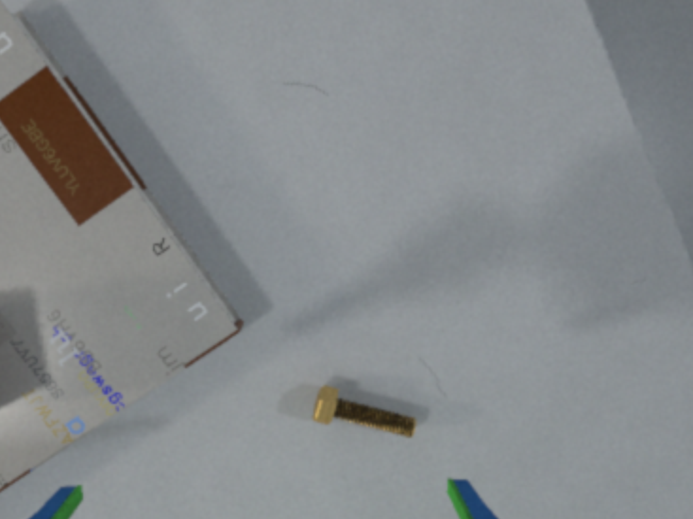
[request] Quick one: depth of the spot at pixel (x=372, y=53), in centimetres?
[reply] Approximately 20.1 cm
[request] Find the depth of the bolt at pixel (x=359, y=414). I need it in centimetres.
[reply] Approximately 20.6 cm
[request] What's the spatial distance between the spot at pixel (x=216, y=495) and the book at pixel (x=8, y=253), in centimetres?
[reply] Approximately 11.6 cm
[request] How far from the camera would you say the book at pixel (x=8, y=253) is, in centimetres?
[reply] Approximately 18.3 cm
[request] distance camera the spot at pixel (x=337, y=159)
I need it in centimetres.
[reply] Approximately 20.4 cm
